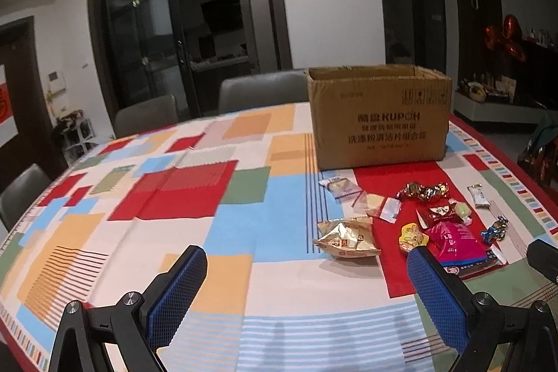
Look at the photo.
Operator: Would a sticker reading 'bigger of the pair' be misplaced if it went on the gold packet located at x=343, y=237 rather than the brown cardboard box located at x=383, y=113?
A: yes B: no
Robot: A
Operator: Should I tell someone to clear more table space for the brown cardboard box located at x=383, y=113 than for the gold packet located at x=343, y=237?
A: yes B: no
Robot: A
